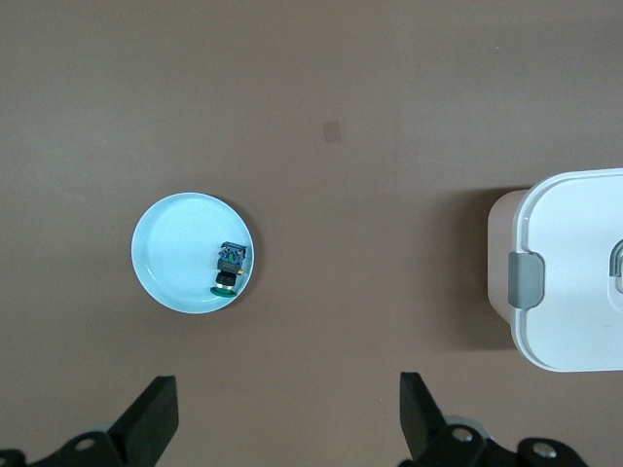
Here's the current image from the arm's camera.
What does the light blue plate measure across in centimetres? -> 18.4
What distance is the light blue plate from the camera at in centimetres? -> 57.4
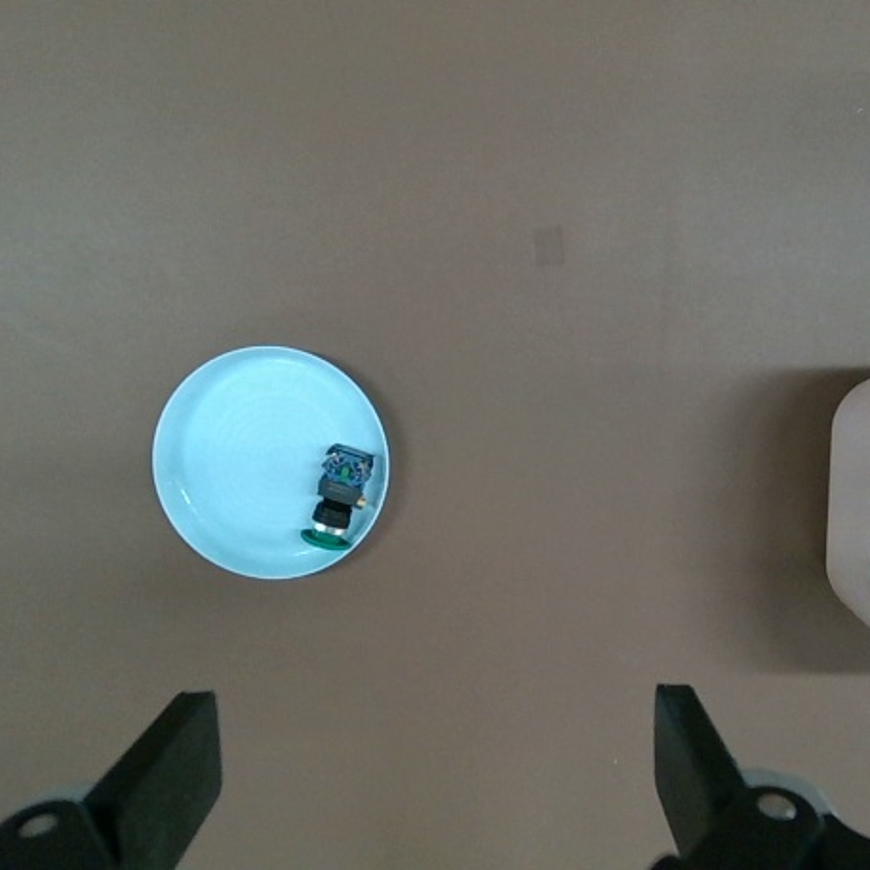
What distance is the light blue plate from the camera at in centimetres? -> 58.6
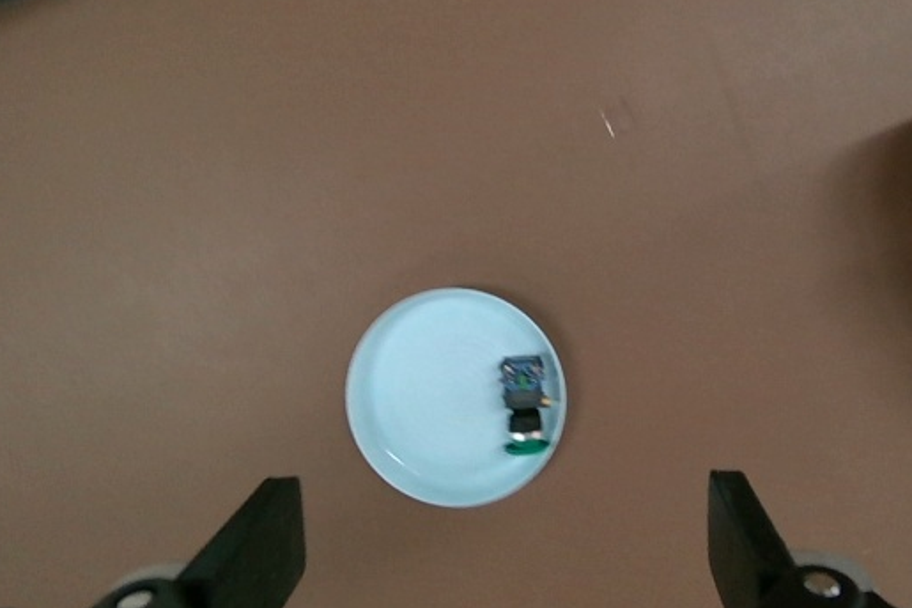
What distance is the light blue plate from the camera at in centimetres? -> 59.3
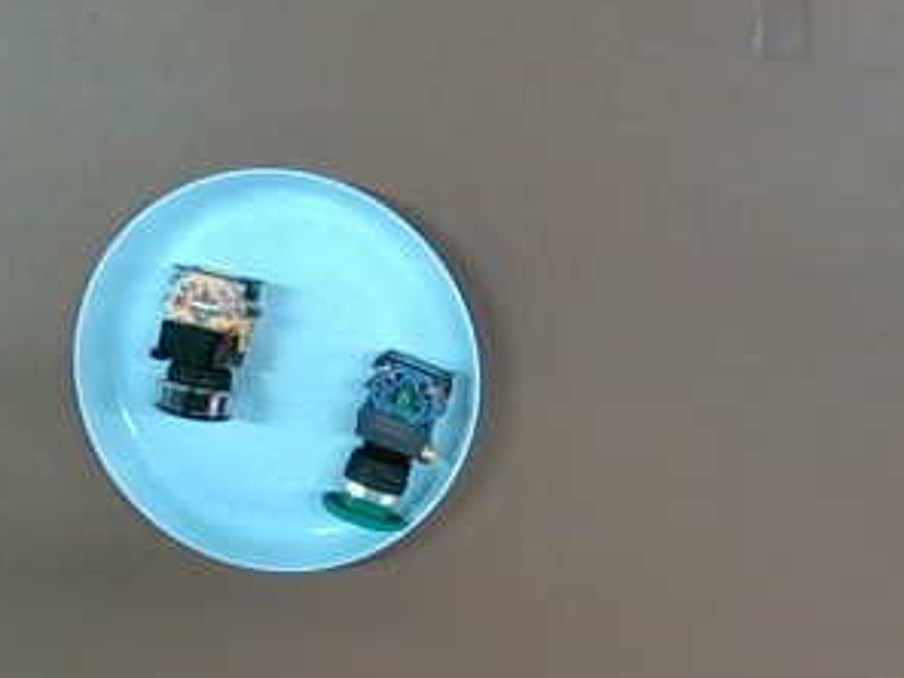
What distance is the light blue plate from the camera at in centimetres? -> 54.2
